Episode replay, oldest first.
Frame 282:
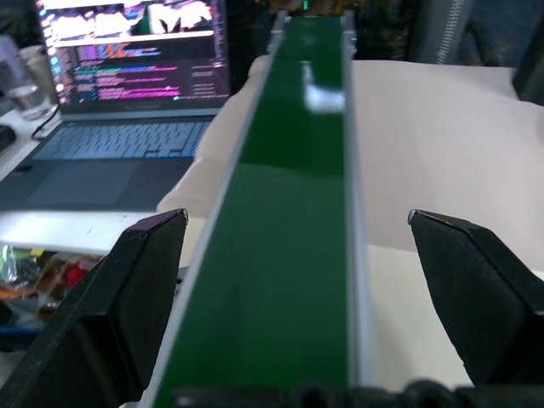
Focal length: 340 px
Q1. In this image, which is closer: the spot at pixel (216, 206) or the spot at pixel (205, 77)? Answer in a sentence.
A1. Weighing the spot at pixel (216, 206) against the spot at pixel (205, 77) for camera distance, the nearer is the spot at pixel (216, 206).

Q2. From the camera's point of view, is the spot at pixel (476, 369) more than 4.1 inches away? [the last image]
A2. No

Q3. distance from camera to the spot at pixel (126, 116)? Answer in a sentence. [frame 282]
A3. Seen from the camera, the spot at pixel (126, 116) lies at a depth of 21.2 inches.

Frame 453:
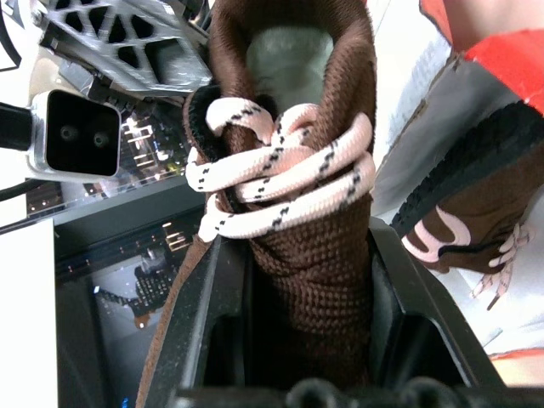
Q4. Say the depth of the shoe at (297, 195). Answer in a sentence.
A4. The camera sees the shoe at (297, 195) at a depth of 2.5 inches.

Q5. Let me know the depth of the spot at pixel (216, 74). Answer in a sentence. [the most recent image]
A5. The spot at pixel (216, 74) lies at roughly 3.2 inches from the camera.

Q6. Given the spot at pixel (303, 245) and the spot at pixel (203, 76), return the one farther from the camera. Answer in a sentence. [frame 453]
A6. As for the spot at pixel (303, 245) and the spot at pixel (203, 76), the farther away is the spot at pixel (203, 76).

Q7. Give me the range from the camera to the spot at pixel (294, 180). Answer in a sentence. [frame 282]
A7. Relative to the camera, the spot at pixel (294, 180) sits at a depth of 7.3 inches.

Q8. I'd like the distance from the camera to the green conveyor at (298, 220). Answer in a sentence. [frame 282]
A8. The estimated depth of the green conveyor at (298, 220) from the camera is 6.5 inches.

